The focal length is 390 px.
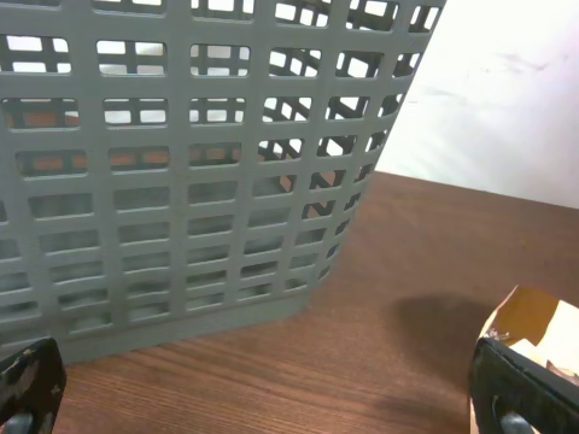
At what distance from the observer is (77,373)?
0.26m

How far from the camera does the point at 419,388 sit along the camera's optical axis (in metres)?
0.30

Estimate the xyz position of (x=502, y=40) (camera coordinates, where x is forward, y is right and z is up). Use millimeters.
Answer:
(506, 269, 224)

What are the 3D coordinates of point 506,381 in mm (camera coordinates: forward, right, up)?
(83, 45, -34)

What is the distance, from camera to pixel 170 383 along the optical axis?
266 millimetres

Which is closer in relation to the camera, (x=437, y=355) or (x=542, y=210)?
(x=437, y=355)

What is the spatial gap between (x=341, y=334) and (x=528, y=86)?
0.43m

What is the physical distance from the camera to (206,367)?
0.28 metres

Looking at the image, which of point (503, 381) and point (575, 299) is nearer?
point (503, 381)

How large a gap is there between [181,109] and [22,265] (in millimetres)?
116

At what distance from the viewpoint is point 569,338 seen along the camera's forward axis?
32.7 cm

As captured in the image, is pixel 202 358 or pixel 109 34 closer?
pixel 109 34

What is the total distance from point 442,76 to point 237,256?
0.43 m

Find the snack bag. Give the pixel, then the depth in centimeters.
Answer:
[541, 332], 31.7 centimeters

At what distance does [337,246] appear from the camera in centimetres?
30.2

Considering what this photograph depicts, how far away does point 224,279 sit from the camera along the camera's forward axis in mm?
267

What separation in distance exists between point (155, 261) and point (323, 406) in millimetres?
154

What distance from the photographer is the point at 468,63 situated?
20.66 inches
